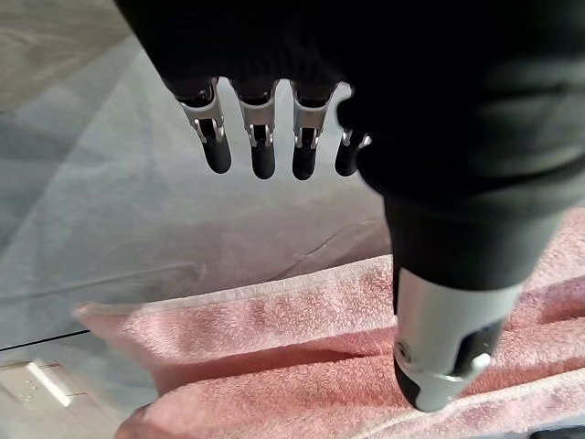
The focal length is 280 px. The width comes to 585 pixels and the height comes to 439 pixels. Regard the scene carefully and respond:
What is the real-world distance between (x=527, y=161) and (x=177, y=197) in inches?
9.44

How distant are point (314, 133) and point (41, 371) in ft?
1.571

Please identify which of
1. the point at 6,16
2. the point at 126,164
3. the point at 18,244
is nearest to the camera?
the point at 6,16

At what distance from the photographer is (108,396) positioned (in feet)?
1.263

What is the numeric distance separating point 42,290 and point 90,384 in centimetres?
15.4

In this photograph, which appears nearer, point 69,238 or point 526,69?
point 526,69

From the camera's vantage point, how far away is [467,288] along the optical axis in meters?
0.070

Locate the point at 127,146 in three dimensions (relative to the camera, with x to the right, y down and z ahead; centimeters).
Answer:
(-13.6, -7.0, 23.0)

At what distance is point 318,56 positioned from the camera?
6.2cm

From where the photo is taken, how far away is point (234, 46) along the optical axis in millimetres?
66

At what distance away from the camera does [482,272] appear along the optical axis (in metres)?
0.066

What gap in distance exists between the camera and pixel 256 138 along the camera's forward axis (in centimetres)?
15.5

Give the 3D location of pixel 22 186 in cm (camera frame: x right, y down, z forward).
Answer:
(-24.7, -4.4, 25.7)

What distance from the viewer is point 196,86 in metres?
0.098

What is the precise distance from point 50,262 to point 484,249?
1.217 ft

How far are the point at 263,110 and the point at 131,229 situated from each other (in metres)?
0.192

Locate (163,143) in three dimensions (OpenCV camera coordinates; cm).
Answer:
(-10.5, -7.2, 22.6)

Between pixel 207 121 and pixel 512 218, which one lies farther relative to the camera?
pixel 207 121

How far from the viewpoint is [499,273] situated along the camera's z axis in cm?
6.5

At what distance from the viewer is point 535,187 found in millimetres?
52

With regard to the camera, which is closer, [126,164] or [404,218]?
[404,218]

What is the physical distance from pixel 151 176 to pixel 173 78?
176 millimetres

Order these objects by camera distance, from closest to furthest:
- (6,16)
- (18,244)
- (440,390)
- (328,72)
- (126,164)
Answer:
(328,72) → (440,390) → (6,16) → (126,164) → (18,244)
